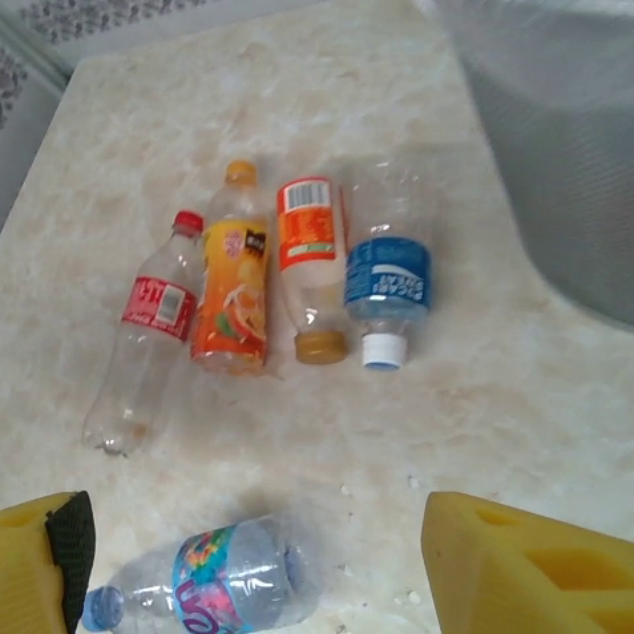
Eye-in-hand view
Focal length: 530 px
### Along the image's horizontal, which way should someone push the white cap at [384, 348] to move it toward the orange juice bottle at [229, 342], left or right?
left

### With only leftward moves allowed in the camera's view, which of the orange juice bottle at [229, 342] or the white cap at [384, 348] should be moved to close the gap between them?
the white cap

